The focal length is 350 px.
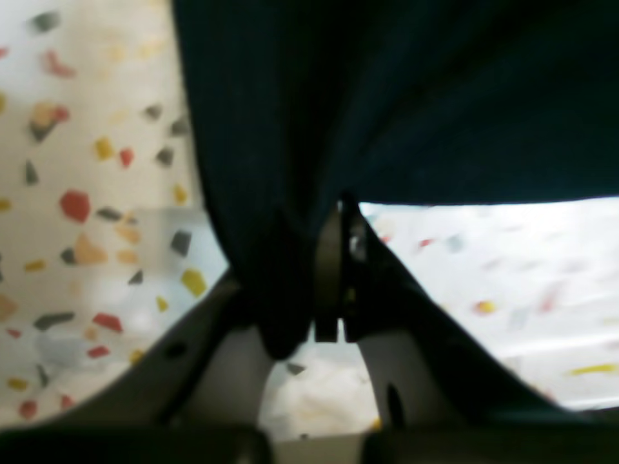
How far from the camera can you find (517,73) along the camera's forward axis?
0.132 meters

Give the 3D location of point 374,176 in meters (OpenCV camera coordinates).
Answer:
(0.026, -0.022, 0.140)

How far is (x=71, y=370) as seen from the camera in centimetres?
17.2

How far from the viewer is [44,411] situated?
0.179 metres

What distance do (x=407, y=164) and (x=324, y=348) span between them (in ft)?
0.323

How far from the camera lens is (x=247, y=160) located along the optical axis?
133mm

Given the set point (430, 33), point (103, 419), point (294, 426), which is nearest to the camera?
point (103, 419)

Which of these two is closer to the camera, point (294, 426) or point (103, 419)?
point (103, 419)

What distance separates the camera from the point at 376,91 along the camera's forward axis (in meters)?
0.127

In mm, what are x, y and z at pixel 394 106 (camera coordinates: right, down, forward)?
(32, -47, 131)

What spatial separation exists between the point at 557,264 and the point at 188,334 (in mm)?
174

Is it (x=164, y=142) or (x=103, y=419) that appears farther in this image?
(x=164, y=142)

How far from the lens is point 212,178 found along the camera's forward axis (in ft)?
0.446

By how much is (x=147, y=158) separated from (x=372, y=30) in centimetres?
9.8

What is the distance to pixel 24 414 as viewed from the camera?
0.180 meters

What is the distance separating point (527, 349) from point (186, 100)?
199 millimetres

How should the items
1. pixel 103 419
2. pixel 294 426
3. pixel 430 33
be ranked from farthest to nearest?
pixel 294 426
pixel 430 33
pixel 103 419

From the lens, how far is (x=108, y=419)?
0.050m

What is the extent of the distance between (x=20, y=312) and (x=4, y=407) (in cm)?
5.9

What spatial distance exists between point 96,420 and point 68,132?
0.419ft

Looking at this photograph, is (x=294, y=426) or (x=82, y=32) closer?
(x=82, y=32)

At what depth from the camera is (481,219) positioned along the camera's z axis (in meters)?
0.158

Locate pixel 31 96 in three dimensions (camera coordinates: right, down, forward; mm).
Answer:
(-105, -51, 135)
